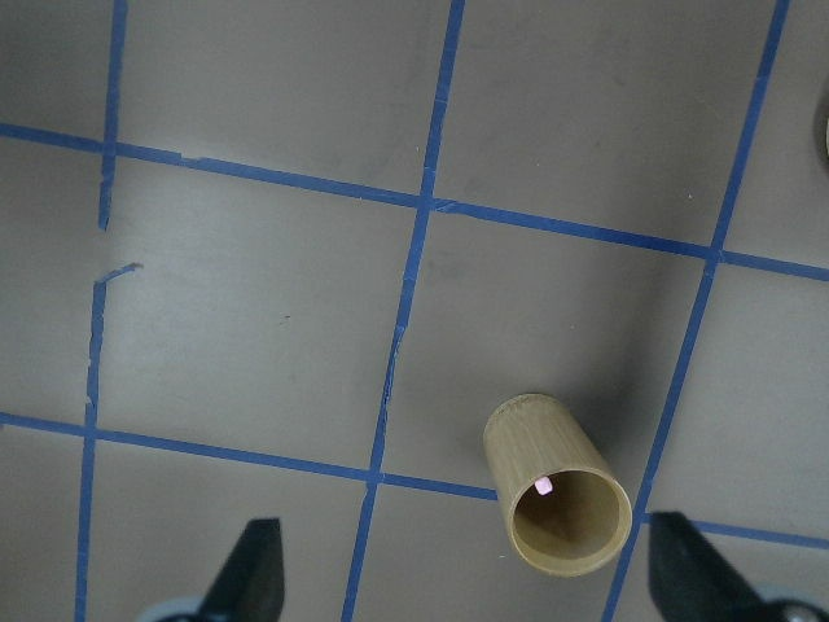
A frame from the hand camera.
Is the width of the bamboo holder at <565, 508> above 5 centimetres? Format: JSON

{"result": true}

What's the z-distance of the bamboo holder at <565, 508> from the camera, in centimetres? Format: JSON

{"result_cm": 46.3}

